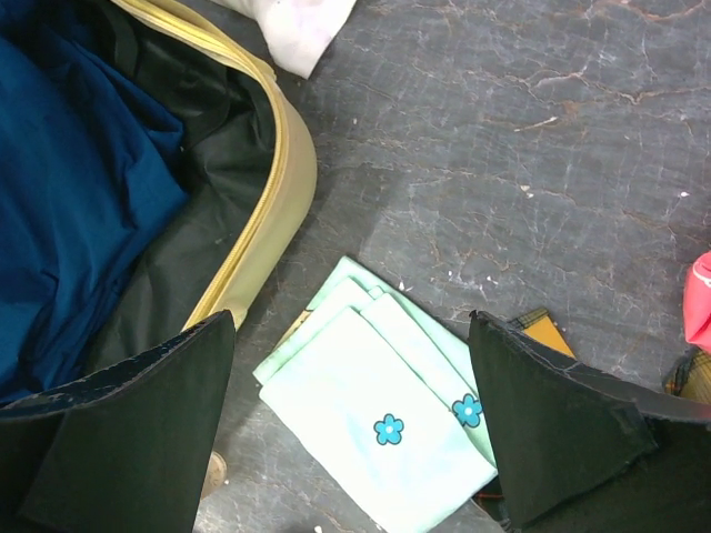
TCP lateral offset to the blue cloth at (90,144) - left by 22.4cm
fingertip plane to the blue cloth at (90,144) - 23.4cm
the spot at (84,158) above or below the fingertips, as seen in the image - above
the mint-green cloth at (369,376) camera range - 36.2cm
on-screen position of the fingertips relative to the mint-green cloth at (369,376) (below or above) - above
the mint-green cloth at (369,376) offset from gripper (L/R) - right by 1.4cm
